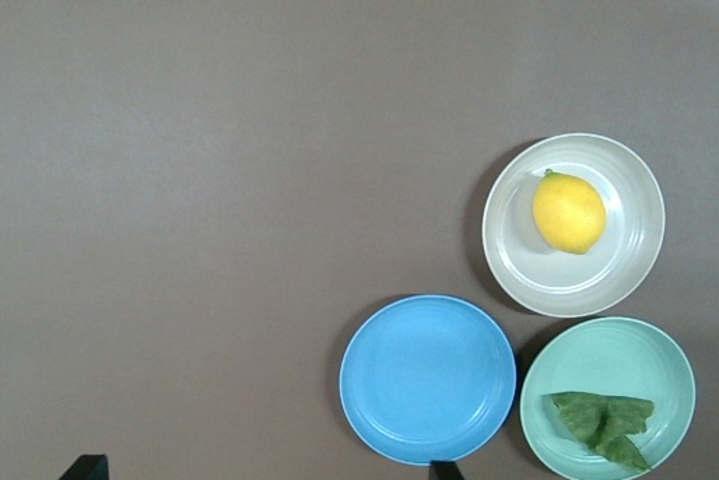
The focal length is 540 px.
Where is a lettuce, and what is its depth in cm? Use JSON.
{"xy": [606, 420], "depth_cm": 61.6}
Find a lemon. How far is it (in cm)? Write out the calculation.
Location: (568, 210)
Opposite edges: (559, 250), (577, 178)
Apparent size = √((577 - 559)² + (250 - 178)²) = 74 px
Real size ≈ 7.4 cm
Distance = focal length · real size / apparent size = 540 · 7.4 / 74 = 54.0 cm
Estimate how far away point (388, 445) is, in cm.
62.4
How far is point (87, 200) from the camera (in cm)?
60.2
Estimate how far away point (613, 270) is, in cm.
59.6
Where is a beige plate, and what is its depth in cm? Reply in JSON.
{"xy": [635, 244], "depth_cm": 59.0}
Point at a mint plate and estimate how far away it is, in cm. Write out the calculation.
Location: (565, 462)
Opposite edges: (519, 400), (695, 400)
Apparent size = 695 - 519 = 176 px
Real size ≈ 19.9 cm
Distance = focal length · real size / apparent size = 540 · 19.9 / 176 = 61.1 cm
